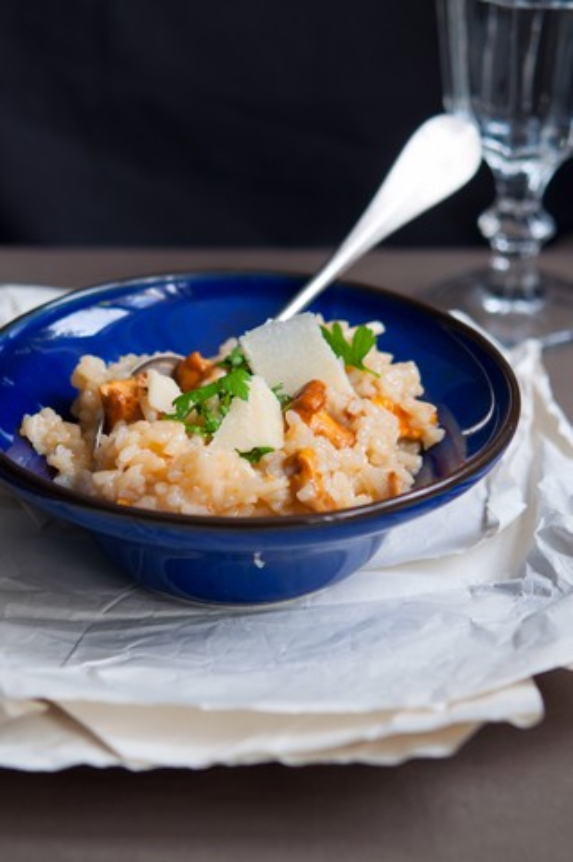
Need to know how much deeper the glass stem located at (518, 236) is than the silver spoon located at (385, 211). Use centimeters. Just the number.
14.9
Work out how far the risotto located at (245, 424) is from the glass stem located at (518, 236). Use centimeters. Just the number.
34.1
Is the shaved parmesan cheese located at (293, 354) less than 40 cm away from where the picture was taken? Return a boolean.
False
